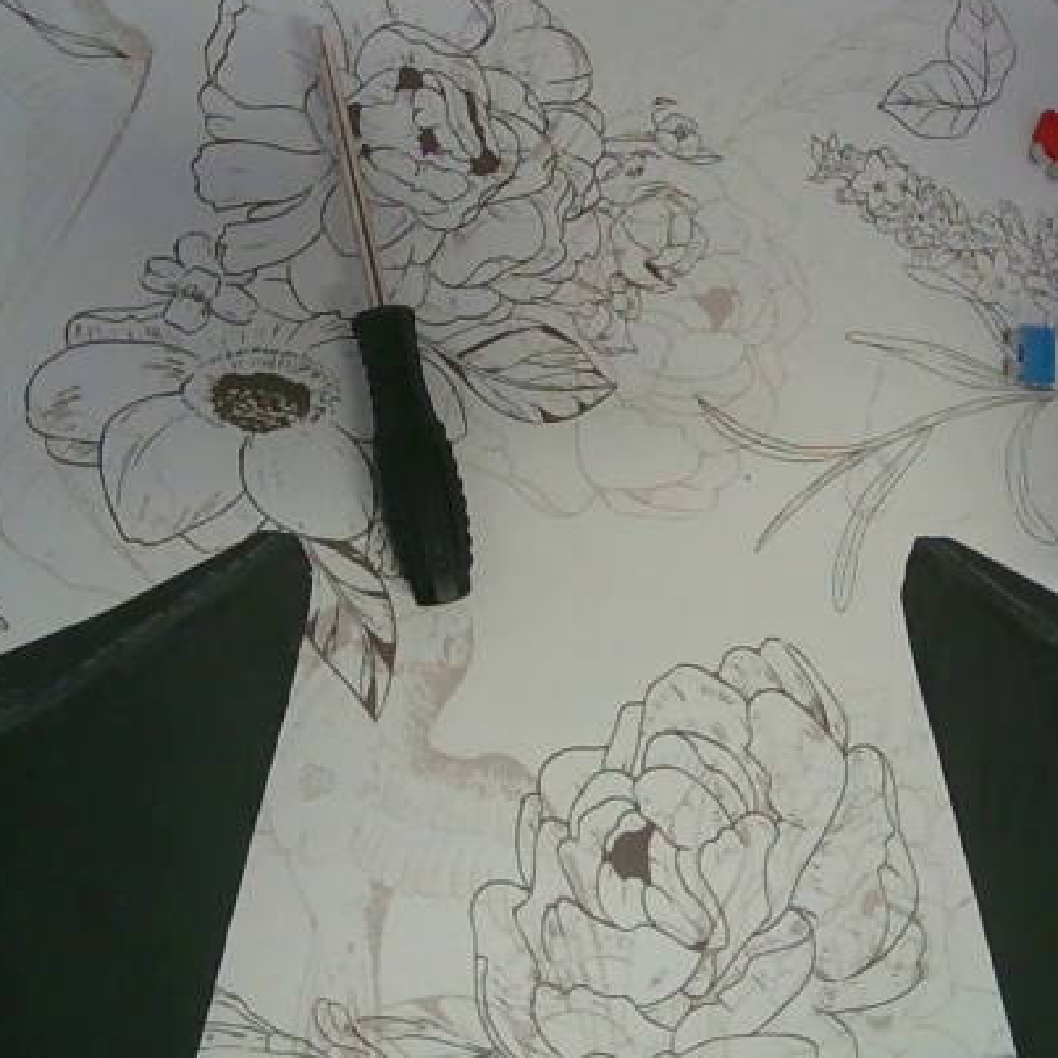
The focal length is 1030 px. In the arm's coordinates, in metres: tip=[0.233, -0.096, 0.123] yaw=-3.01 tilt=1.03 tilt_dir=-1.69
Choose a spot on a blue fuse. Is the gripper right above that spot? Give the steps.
Blue fuse: pixel (1030, 342)
Where the gripper would land: (423, 547)
Offset right in the image ≈ 0.204 m
Offset up in the image ≈ 0.065 m
Image right, in the arm's axes = (cos(yaw), sin(yaw)) = (cos(-3.01), sin(-3.01)) = (-0.991, -0.131)
Image up, in the arm's axes = (-sin(yaw), cos(yaw)) = (0.131, -0.991)
Move = offset right × image right + offset up × image up = 0.204 × (-0.991, -0.131) + 0.065 × (0.131, -0.991) = (-0.194, -0.091) m
Target = tip + move = (0.233, -0.096) + (-0.194, -0.091) = (0.039, -0.187) m
Distance to move = √((-0.194)² + (-0.091)²) = 0.214 m
Lined up (within 0.02 m)? 0.214 ≥ 0.02, so no
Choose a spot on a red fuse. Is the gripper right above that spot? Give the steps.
Red fuse: pixel (1054, 145)
Where the gripper would land: (423, 547)
Offset right in the image ≈ 0.217 m
Offset up in the image ≈ 0.134 m
Image right, in the arm's axes = (cos(yaw), sin(yaw)) = (cos(-3.01), sin(-3.01)) = (-0.991, -0.131)
Image up, in the arm's axes = (-sin(yaw), cos(yaw)) = (0.131, -0.991)
Move = offset right × image right + offset up × image up = 0.217 × (-0.991, -0.131) + 0.134 × (0.131, -0.991) = (-0.197, -0.161) m
Target = tip + move = (0.233, -0.096) + (-0.197, -0.161) = (0.036, -0.257) m
Distance to move = √((-0.197)² + (-0.161)²) = 0.254 m
Lined up (within 0.02 m)? 0.254 ≥ 0.02, so no
